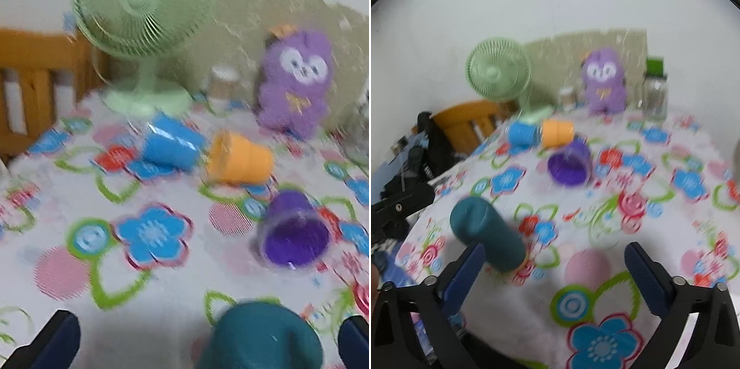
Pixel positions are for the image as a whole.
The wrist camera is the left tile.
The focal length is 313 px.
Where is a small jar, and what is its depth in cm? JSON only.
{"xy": [222, 81], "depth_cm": 58.0}
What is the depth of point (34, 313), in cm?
23.8
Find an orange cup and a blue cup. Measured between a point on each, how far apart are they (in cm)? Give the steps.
Orange cup: at (240, 164), depth ≈ 38.3 cm
Blue cup: at (173, 146), depth ≈ 39.0 cm
Difference across the image ≈ 8.8 cm
Depth difference = 39.0 - 38.3 = 0.7 cm
Straight-line distance = √(difference across the image² + depth difference²) = √(8.8² + 0.7²) = 8.8 cm
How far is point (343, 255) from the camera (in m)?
0.36
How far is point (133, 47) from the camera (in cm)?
41.4
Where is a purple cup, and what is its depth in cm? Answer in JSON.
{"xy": [293, 235], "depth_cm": 35.3}
